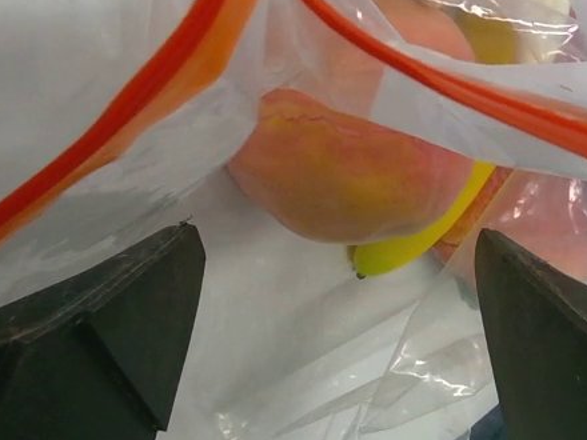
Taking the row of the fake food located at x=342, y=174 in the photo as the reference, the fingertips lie below it.
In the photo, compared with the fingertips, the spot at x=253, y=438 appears lower.
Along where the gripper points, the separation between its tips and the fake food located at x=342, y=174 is 0.019 meters.
